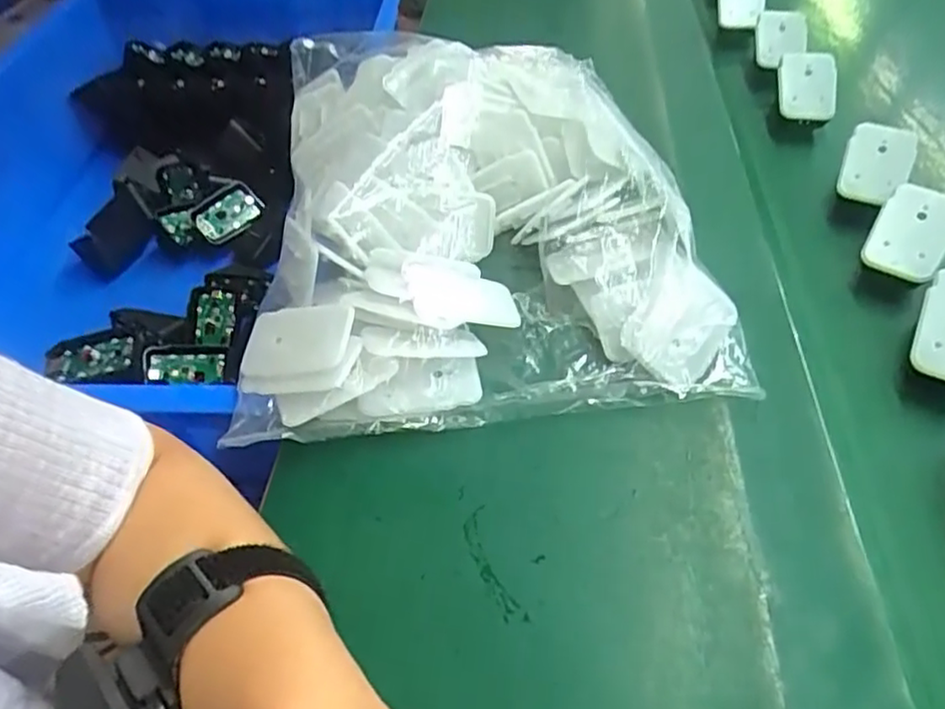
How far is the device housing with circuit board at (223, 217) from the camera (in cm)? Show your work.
Edge pixels: (198, 233), (255, 195)
Real size ≈ 7.0 cm
Apparent size = √((255 - 198)² + (233 - 195)²) = 69 px
Focal length ≈ 660 px
Distance from the camera = focal length × real size / apparent size = 660 × 7.0 / 69 = 67.0 cm
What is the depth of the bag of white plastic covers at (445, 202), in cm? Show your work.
Edge pixels: (239, 393), (763, 393)
Real size ≈ 35.5 cm
Apparent size = 763 - 239 = 524 px
Distance from the camera = focal length × real size / apparent size = 660 × 35.5 / 524 = 44.7 cm
